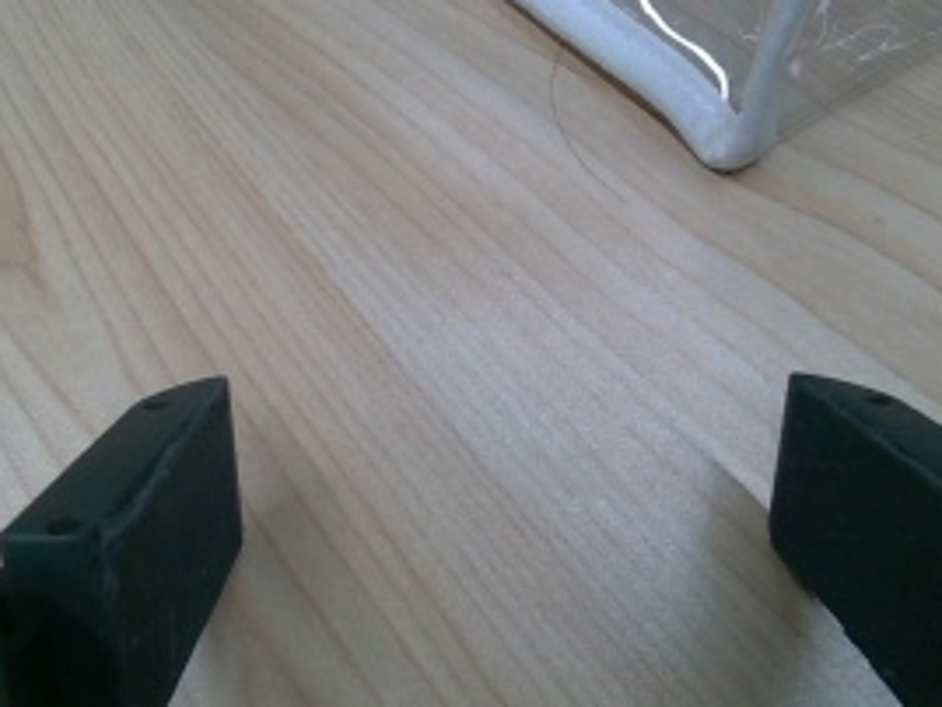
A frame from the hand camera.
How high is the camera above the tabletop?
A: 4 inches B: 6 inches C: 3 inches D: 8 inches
A: 4 inches
